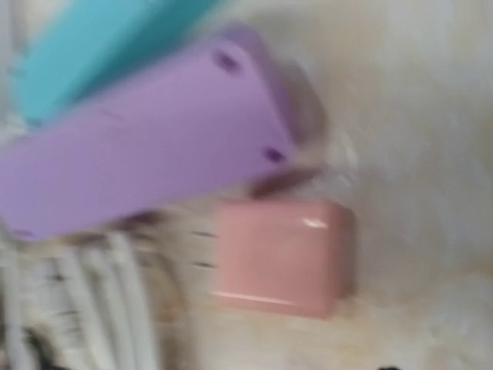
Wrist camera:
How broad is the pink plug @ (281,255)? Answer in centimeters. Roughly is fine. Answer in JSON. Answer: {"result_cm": 5}
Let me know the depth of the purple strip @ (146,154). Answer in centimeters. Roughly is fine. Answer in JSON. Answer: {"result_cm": 15}
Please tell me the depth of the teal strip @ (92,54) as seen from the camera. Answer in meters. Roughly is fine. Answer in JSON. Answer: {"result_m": 0.17}
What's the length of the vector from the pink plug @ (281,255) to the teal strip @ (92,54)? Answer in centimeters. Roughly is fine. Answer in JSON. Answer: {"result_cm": 13}
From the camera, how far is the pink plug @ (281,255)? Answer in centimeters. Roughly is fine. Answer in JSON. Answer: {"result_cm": 13}
